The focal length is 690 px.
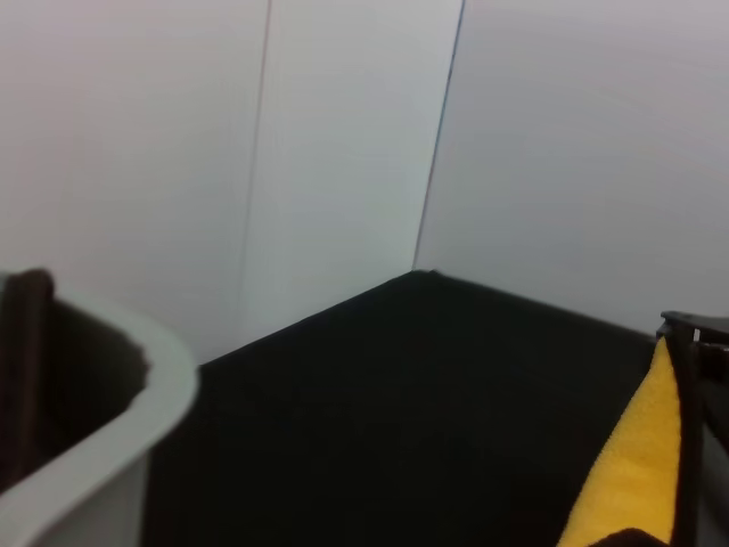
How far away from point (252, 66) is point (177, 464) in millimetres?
290

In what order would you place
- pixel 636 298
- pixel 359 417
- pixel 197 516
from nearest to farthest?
pixel 197 516 → pixel 359 417 → pixel 636 298

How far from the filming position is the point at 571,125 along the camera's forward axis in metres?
0.83

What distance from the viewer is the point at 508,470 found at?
0.48 meters

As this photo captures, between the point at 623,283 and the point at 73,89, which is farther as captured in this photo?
the point at 623,283

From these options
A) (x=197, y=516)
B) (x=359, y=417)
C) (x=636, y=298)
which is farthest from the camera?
(x=636, y=298)

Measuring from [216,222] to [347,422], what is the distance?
0.585ft

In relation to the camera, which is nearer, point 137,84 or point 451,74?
point 137,84

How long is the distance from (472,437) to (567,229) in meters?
0.42

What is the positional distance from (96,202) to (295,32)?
23.7 centimetres

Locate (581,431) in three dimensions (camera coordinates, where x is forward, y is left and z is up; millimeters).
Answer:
(551, -177, -122)

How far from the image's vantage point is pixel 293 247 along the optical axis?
0.63 meters

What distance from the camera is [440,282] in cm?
88.4

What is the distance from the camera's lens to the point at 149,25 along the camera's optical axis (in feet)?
1.37

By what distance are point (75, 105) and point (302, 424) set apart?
0.828ft

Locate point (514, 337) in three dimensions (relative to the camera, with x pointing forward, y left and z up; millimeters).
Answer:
(730, -165, -65)

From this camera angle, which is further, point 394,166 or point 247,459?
point 394,166

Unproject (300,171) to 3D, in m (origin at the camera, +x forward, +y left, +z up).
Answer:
(0.612, 0.050, 0.093)

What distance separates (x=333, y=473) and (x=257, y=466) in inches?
1.85

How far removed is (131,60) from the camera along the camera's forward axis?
41.3cm

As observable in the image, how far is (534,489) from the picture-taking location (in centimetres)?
46.3

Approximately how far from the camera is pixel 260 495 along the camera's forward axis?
404 millimetres

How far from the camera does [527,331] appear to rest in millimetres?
757
